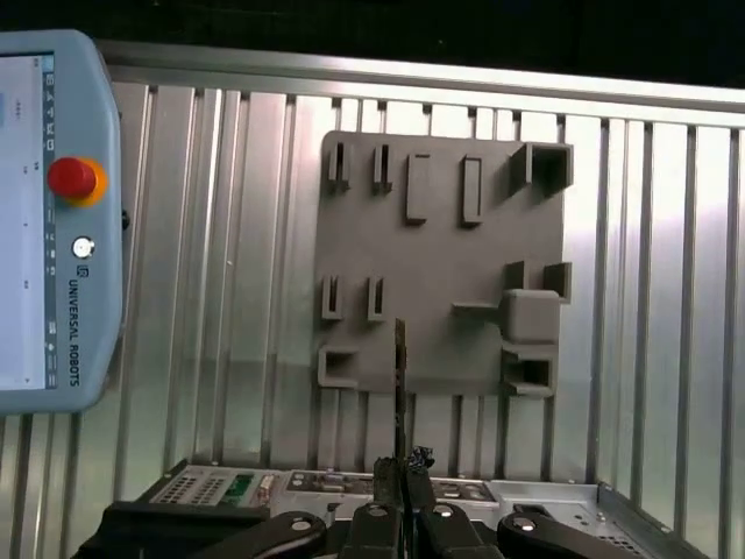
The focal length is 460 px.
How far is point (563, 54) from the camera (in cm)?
123.9
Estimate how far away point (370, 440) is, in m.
0.387
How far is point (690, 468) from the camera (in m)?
0.395
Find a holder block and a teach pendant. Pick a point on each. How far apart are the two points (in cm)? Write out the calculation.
Holder block: pixel (442, 257), depth ≈ 38.8 cm
Teach pendant: pixel (47, 223), depth ≈ 34.9 cm
Difference in the image plane ≈ 30.9 cm
Depth difference = 38.8 - 34.9 = 3.9 cm
Total distance = sqrt(difference in the image plane^2 + depth difference^2) = sqrt(30.9^2 + 3.9^2) = 31.1 cm
